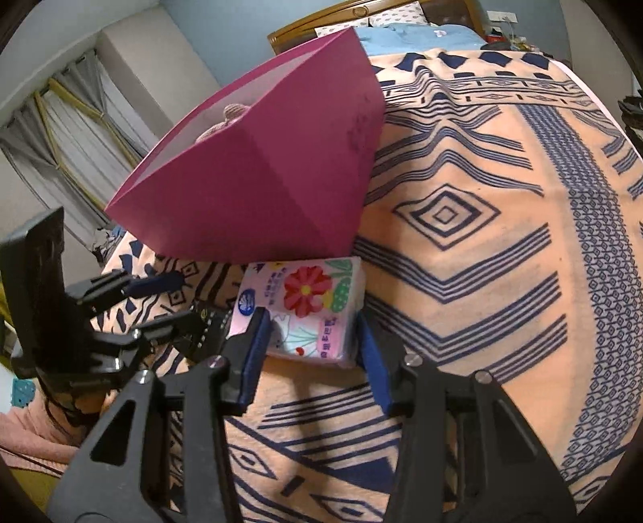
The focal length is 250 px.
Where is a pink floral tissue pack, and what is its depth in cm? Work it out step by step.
Pixel: (313, 300)
Edges: (290, 358), (304, 260)
Size in pixels = sqrt((304 - 290)^2 + (358 - 260)^2) = 99 px
Real size ≈ 5.0 cm
Depth = focal length * real size / size in pixels = 250 * 5.0 / 99 = 12.6 cm
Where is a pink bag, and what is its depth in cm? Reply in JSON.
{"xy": [275, 186], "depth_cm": 9.9}
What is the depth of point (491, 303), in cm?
9.5
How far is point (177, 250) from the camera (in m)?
0.24
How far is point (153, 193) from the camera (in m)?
0.14
